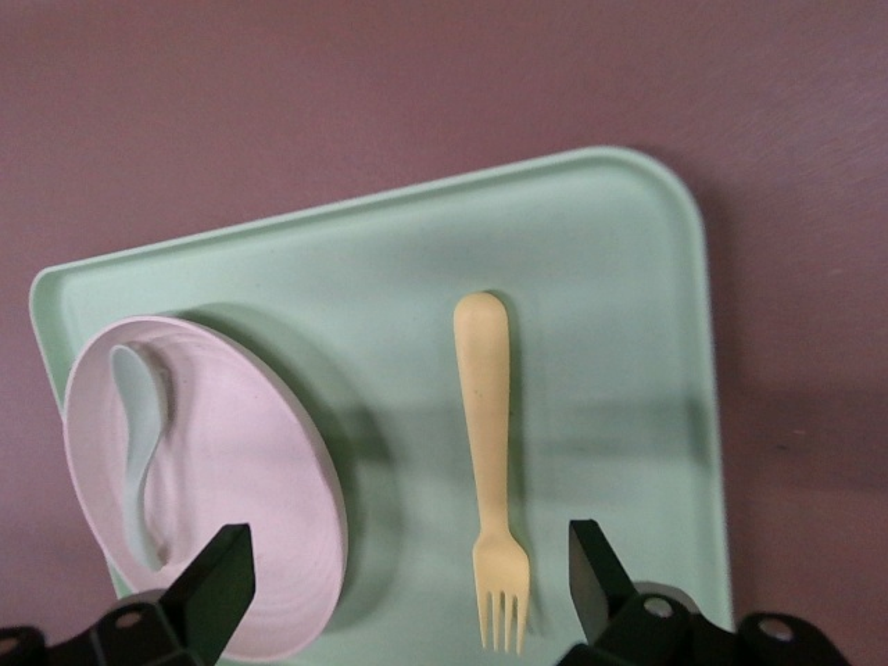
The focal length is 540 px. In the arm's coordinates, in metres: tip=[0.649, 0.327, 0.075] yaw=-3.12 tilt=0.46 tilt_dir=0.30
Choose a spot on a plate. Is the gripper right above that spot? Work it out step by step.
Plate: pixel (242, 457)
Going straight down, the gripper lands at: (491, 442)
Offset right in the picture ~ -0.146 m
Offset up in the picture ~ -0.037 m
Picture right, in the arm's axes = (cos(yaw), sin(yaw)) = (cos(-3.12), sin(-3.12)) = (-1.000, -0.022)
Picture up, in the arm's axes = (-sin(yaw), cos(yaw)) = (0.022, -1.000)
Move = offset right * picture right + offset up * picture up = -0.146 * (-1.000, -0.022) + (-0.037) * (0.022, -1.000) = (0.145, 0.040) m
Target = tip + move = (0.649, 0.327) + (0.145, 0.040) = (0.794, 0.367) m
Length of the move = sqrt(0.145**2 + 0.040**2) = 0.150 m
Lined up (within 0.02 m)? 0.150 >= 0.02, so no
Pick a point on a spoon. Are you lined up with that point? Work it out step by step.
Spoon: pixel (136, 375)
Going straight down, the gripper lands at: (491, 442)
Offset right in the picture ~ -0.201 m
Offset up in the picture ~ 0.008 m
Picture right, in the arm's axes = (cos(yaw), sin(yaw)) = (cos(-3.12), sin(-3.12)) = (-1.000, -0.022)
Picture up, in the arm's axes = (-sin(yaw), cos(yaw)) = (0.022, -1.000)
Move = offset right * picture right + offset up * picture up = -0.201 * (-1.000, -0.022) + 0.008 * (0.022, -1.000) = (0.201, -0.004) m
Target = tip + move = (0.649, 0.327) + (0.201, -0.004) = (0.850, 0.323) m
Length of the move = sqrt(0.201**2 + (-0.004)**2) = 0.201 m
Lined up (within 0.02 m)? 0.201 >= 0.02, so no
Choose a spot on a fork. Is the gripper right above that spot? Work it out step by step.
Fork: pixel (479, 315)
Going straight down, the gripper lands at: (491, 442)
Offset right in the picture ~ -0.007 m
Offset up in the picture ~ 0.053 m
Picture right, in the arm's axes = (cos(yaw), sin(yaw)) = (cos(-3.12), sin(-3.12)) = (-1.000, -0.022)
Picture up, in the arm's axes = (-sin(yaw), cos(yaw)) = (0.022, -1.000)
Move = offset right * picture right + offset up * picture up = -0.007 * (-1.000, -0.022) + 0.053 * (0.022, -1.000) = (0.008, -0.053) m
Target = tip + move = (0.649, 0.327) + (0.008, -0.053) = (0.657, 0.274) m
Length of the move = sqrt(0.008**2 + (-0.053)**2) = 0.054 m
Lined up (within 0.02 m)? 0.054 >= 0.02, so no
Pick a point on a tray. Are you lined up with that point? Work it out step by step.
Tray: pixel (340, 292)
Going straight down, the gripper lands at: (491, 442)
Offset right in the picture ~ -0.077 m
Offset up in the picture ~ 0.059 m
Picture right, in the arm's axes = (cos(yaw), sin(yaw)) = (cos(-3.12), sin(-3.12)) = (-1.000, -0.022)
Picture up, in the arm's axes = (-sin(yaw), cos(yaw)) = (0.022, -1.000)
Move = offset right * picture right + offset up * picture up = -0.077 * (-1.000, -0.022) + 0.059 * (0.022, -1.000) = (0.078, -0.057) m
Target = tip + move = (0.649, 0.327) + (0.078, -0.057) = (0.727, 0.270) m
Length of the move = sqrt(0.078**2 + (-0.057)**2) = 0.097 m
Lined up (within 0.02 m)? 0.097 >= 0.02, so no
